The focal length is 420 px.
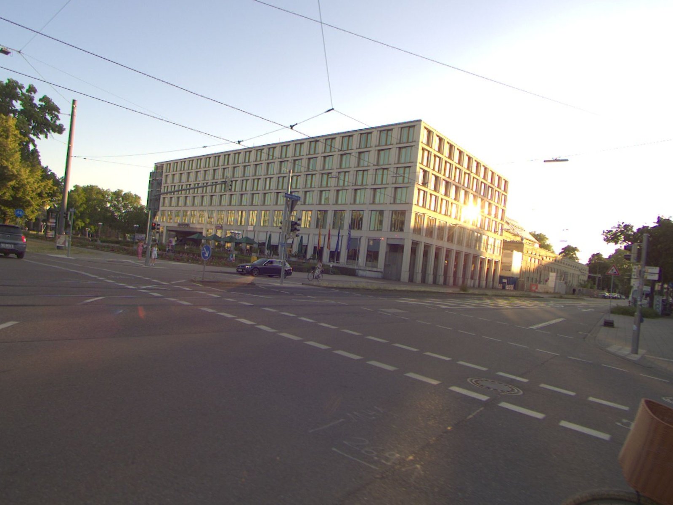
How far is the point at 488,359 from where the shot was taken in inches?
342

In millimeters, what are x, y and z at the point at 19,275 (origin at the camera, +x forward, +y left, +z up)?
(12110, 9687, -663)

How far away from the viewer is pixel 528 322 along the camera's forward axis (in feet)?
61.1

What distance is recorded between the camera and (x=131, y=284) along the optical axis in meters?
13.4

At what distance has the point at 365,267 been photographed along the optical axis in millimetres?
65490

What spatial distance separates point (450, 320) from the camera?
1500 centimetres

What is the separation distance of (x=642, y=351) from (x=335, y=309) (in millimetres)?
9844

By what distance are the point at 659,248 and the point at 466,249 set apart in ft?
113

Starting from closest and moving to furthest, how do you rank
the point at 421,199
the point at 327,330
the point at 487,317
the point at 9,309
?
the point at 9,309, the point at 327,330, the point at 487,317, the point at 421,199

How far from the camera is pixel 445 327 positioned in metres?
13.0

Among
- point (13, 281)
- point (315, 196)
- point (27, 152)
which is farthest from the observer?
point (315, 196)

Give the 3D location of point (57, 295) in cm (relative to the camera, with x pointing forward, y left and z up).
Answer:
(923, 645, -95)

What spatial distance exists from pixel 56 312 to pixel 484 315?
16844mm

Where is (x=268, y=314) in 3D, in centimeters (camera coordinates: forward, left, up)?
(1037, 172, -151)

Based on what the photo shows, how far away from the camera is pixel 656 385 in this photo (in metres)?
8.68

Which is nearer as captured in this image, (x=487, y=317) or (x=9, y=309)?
(x=9, y=309)

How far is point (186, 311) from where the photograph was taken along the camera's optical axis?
30.2 ft

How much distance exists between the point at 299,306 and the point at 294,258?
55.2 meters

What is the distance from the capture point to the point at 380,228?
65031 millimetres

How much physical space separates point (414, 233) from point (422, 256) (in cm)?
419

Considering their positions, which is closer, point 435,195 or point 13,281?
point 13,281

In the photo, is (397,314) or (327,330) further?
(397,314)

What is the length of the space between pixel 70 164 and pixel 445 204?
5400 cm
